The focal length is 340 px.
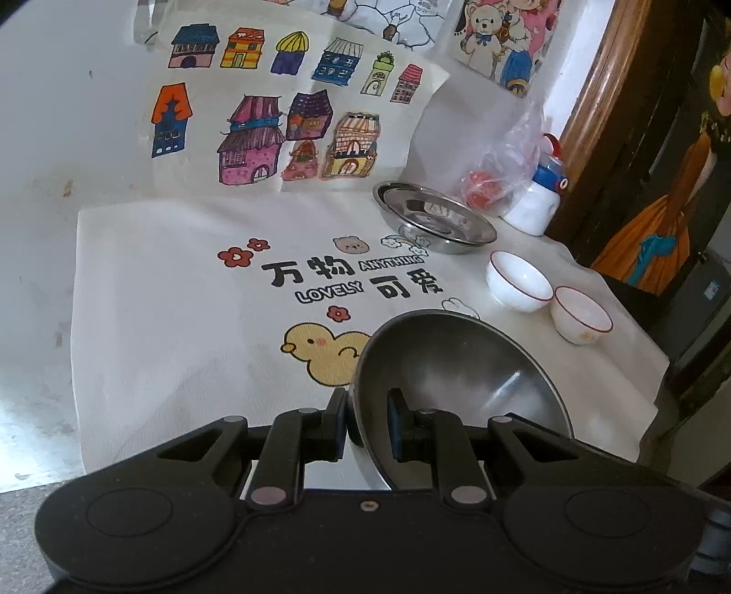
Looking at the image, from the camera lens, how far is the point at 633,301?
1.036 meters

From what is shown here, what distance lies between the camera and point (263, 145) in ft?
1.154

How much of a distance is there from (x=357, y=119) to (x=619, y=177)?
0.718 meters

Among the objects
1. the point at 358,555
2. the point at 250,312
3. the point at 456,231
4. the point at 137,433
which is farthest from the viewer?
the point at 456,231

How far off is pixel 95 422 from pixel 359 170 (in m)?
0.433

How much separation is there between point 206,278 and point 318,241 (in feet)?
0.420

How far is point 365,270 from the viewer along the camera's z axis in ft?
1.086

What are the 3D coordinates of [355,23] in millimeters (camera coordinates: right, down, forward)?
(-16, -337, 287)

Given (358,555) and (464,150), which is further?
(464,150)

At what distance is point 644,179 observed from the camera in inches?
25.92

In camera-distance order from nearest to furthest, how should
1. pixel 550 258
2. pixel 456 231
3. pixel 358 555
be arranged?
pixel 358 555 → pixel 456 231 → pixel 550 258

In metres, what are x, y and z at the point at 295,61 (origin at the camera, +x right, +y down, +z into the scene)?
(-0.080, -0.277, 0.291)

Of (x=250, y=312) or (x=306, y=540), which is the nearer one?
(x=306, y=540)

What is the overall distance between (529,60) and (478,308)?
51.2cm

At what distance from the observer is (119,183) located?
0.271 m

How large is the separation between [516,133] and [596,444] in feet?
1.638

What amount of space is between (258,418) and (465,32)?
543 millimetres

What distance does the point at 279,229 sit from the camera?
0.340 metres

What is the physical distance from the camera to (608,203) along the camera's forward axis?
70.4cm

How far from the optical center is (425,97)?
41.9 cm

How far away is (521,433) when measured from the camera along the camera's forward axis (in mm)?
85

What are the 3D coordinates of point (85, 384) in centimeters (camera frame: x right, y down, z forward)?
(-17.6, 4.3, 15.4)
